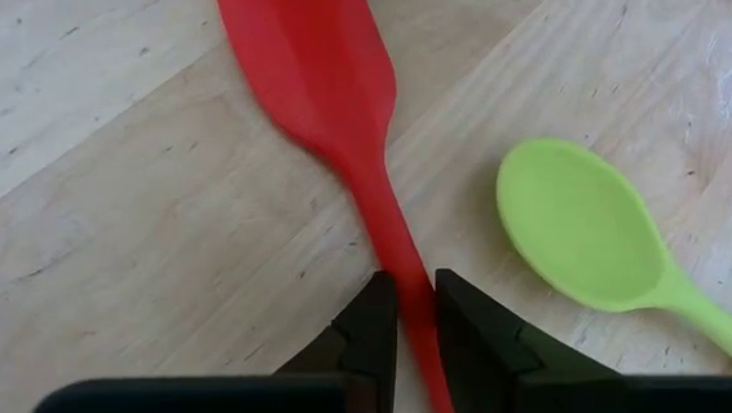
Let me know the depth of the green spoon located at <580, 227>. In millimeters, please.
112 mm.
how far is the surface at <307, 385> from the green spoon located at <580, 227> in real life
In millimeters, please.
100 mm.
How far into the scene is the surface at <247, 223>, counting from the camera (millimeters)?
101 mm.
Looking at this photo, is the surface at <329, 145> or the surface at <307, 385> farther from where the picture was taken?
The surface at <329, 145>.
From where the camera sits, does the surface at <508, 323> lie nearer than the surface at <589, 185>? Reply YES or NO.
YES.
From the camera, how far is the surface at <499, 323> (millimeters)?
74 mm.
Estimate the real-world distance between the surface at <247, 223> and the surface at <499, 323>. In millimeters, please.
61 mm.
